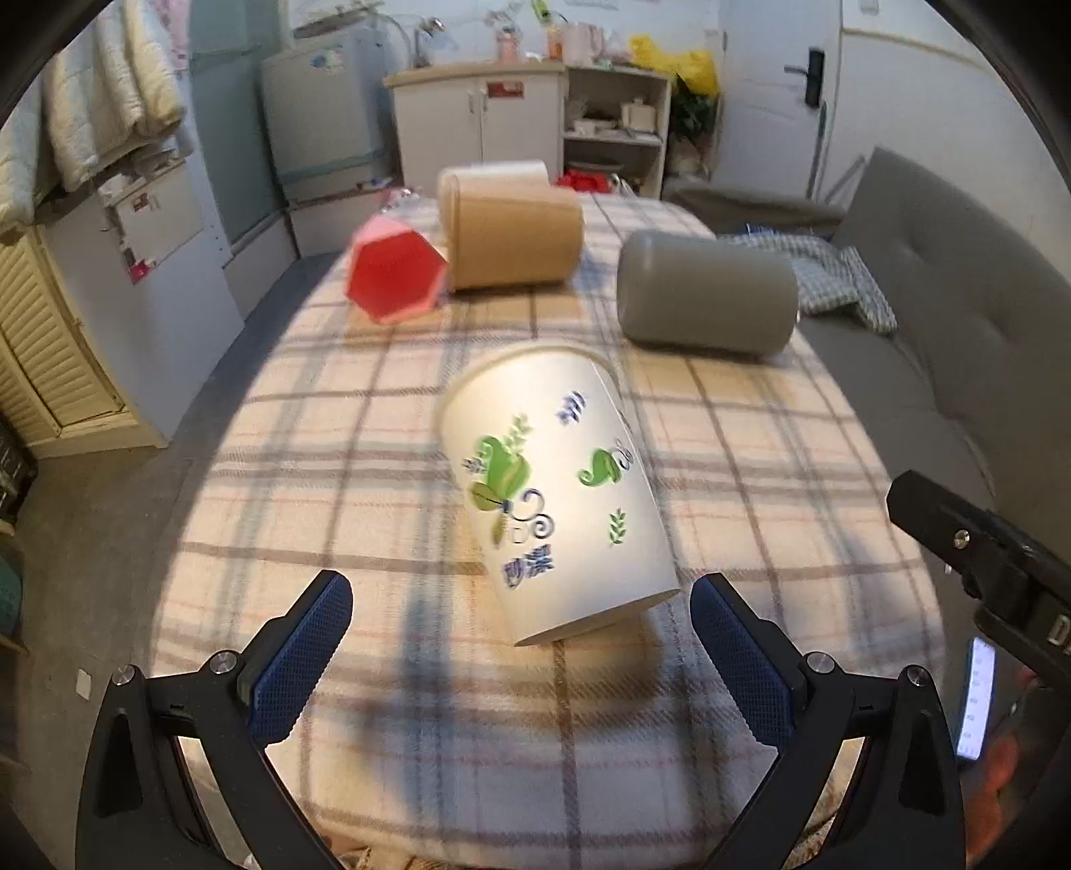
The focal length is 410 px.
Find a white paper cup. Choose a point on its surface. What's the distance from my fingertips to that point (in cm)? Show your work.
Where the fingertips would meet: at (518, 565), depth: about 13.1 cm
White paper cup: at (533, 430), depth: about 11.5 cm
Forward = object depth - fingertip depth = 11.5 - 13.1 = -1.6 cm
Right of the fingertips: about 0.4 cm
Down from the fingertips: about -4.2 cm
Total distance = sqrt(forward^2 + right^2 + down^2) = sqrt((-1.6)^2 + 0.4^2 + (-4.2)^2) = 4.5 cm
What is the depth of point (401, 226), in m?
0.229
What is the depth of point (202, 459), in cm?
85.5
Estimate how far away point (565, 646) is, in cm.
13.4
